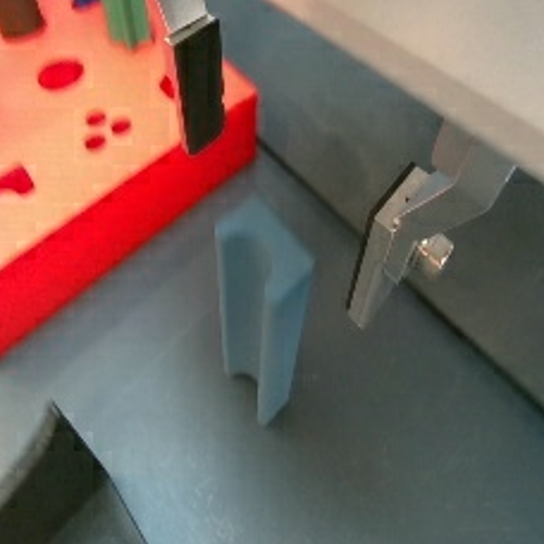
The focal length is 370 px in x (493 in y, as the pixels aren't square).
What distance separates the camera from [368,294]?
0.432 ft

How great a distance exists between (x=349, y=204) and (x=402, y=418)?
12.4 centimetres

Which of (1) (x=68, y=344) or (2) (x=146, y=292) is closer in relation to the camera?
(1) (x=68, y=344)

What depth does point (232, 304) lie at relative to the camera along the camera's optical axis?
18.3 cm

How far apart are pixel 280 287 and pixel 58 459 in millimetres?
108

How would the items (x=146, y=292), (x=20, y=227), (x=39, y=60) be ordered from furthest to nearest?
(x=39, y=60) → (x=146, y=292) → (x=20, y=227)

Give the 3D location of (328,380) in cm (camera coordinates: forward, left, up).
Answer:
(23.7, -3.5, -5.2)

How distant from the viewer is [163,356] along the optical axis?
0.24 metres

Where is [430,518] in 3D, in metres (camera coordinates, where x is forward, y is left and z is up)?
(0.202, -0.086, -0.101)

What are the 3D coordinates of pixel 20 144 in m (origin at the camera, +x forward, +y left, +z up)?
(0.245, 0.171, 0.065)

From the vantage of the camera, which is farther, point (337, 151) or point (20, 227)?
point (337, 151)

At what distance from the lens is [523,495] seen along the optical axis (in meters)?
0.21

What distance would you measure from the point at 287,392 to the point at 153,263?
0.12 meters

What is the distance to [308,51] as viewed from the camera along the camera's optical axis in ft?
1.00

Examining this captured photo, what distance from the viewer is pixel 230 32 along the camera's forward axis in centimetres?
34.4

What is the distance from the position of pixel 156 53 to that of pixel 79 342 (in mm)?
185

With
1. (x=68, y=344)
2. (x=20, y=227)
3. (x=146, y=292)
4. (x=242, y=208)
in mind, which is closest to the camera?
(x=242, y=208)

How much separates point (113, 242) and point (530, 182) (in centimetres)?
27.0

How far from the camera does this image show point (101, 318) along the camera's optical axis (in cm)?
24.5

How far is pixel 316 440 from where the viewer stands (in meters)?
0.22

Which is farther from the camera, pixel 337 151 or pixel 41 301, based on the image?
pixel 337 151

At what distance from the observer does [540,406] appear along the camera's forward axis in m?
0.23

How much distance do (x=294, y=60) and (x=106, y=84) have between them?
15.1 centimetres
